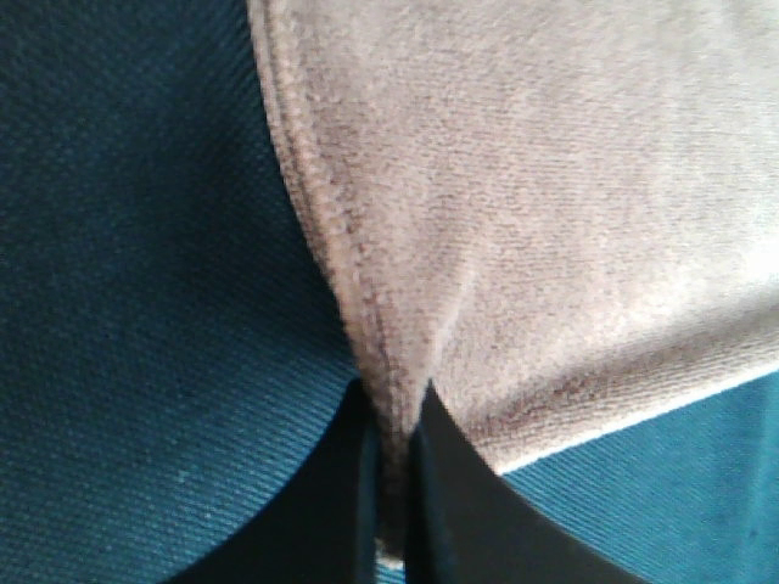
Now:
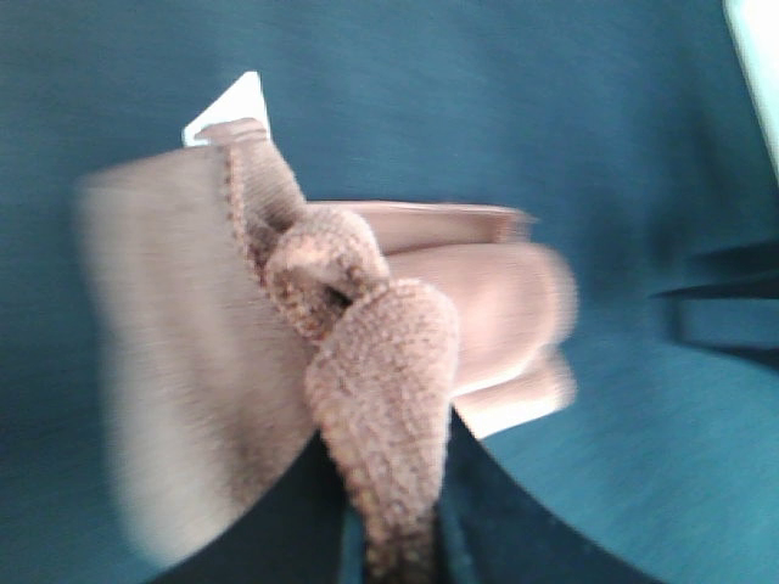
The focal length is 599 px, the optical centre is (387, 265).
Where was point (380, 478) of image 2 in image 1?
moved
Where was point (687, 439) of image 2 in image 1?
out of view
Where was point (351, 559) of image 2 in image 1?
on the gripper
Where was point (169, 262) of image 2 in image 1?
out of view
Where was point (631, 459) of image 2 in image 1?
out of view
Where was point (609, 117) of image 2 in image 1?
out of view
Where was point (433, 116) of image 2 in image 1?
out of view
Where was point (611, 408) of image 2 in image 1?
out of view
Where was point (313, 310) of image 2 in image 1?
moved
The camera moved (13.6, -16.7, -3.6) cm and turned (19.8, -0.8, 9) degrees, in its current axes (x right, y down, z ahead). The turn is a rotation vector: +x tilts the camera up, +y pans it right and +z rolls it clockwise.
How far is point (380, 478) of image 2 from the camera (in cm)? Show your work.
In image 1: it moved, so can't triangulate
Depth ≈ 7.8 cm
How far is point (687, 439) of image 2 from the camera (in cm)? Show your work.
In image 1: out of view, so can't triangulate
Depth ≈ 34.4 cm
